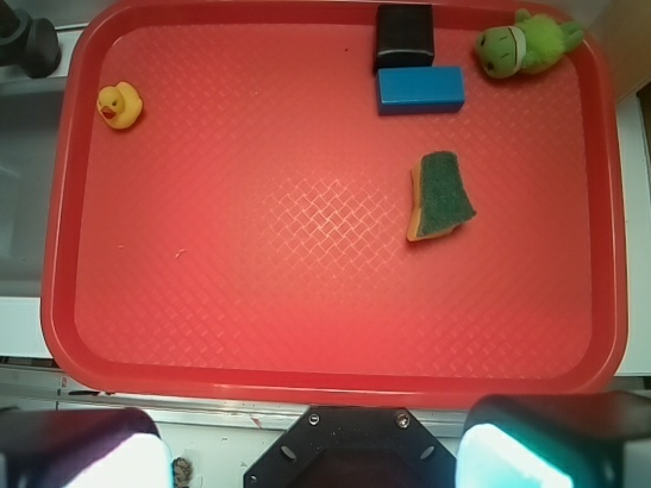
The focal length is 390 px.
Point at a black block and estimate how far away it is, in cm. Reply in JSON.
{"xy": [405, 37], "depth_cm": 27.0}
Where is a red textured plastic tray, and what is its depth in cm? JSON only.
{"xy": [237, 273], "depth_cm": 28.7}
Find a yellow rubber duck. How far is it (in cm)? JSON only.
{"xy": [120, 106], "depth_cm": 28.5}
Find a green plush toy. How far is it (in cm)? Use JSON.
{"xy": [524, 47], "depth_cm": 25.6}
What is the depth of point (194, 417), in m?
0.284
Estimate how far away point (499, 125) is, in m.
0.285
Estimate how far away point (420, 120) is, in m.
0.288
